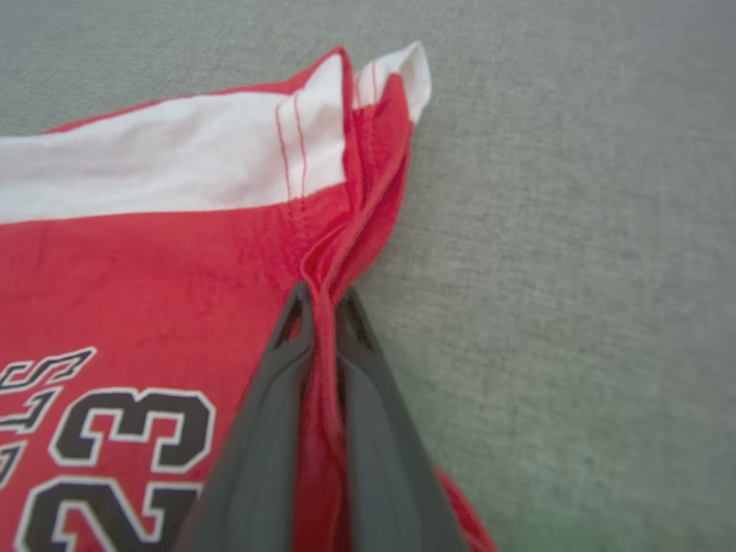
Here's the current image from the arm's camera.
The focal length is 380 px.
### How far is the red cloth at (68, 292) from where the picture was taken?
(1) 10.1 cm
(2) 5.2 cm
1

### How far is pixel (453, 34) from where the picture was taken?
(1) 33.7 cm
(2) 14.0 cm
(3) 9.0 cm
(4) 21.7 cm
2

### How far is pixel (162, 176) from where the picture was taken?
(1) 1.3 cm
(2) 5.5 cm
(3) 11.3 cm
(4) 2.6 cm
3

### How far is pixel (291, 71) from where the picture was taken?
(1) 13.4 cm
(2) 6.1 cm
1

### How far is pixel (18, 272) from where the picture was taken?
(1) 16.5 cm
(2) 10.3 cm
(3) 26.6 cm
2

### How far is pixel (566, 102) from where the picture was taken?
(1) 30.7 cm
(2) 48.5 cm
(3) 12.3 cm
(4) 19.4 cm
3

